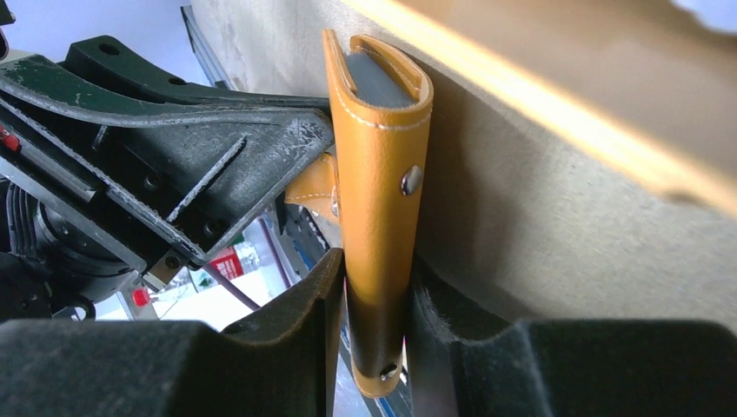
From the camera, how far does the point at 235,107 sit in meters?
0.14

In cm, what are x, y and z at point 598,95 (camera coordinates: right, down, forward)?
(3.9, -2.1, 6.6)

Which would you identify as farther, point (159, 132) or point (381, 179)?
point (159, 132)

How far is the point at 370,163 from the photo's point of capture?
0.271ft

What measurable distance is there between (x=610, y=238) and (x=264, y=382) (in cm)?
6.7

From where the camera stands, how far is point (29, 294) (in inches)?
7.32

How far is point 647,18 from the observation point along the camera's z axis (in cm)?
5.5

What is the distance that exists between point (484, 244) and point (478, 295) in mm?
22

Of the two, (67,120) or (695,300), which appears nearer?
(695,300)

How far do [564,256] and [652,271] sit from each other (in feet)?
0.06

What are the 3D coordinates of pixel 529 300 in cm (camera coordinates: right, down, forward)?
(4.1, 2.3, 10.0)

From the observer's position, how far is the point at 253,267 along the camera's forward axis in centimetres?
75.8

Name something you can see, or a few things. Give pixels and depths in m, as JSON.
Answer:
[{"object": "grey card", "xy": [378, 82], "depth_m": 0.094}]

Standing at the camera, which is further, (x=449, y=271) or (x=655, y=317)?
(x=449, y=271)

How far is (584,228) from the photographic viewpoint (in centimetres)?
7.7

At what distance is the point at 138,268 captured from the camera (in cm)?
15.7

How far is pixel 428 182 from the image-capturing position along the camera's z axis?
125 millimetres

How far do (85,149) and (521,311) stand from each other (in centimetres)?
16.5
